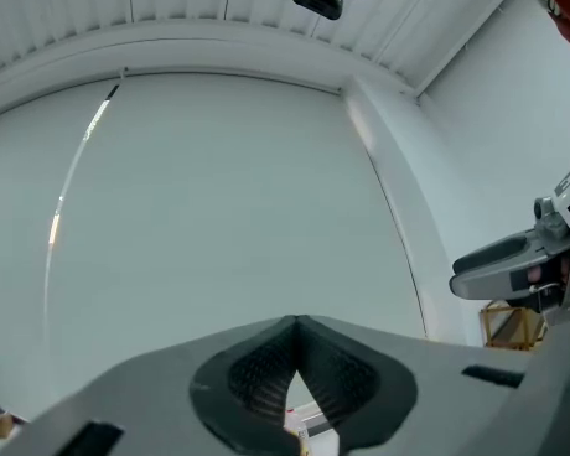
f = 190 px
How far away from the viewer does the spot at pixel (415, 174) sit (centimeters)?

92.4

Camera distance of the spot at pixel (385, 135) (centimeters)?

107.3

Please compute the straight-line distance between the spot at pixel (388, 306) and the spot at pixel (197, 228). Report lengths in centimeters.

94.3

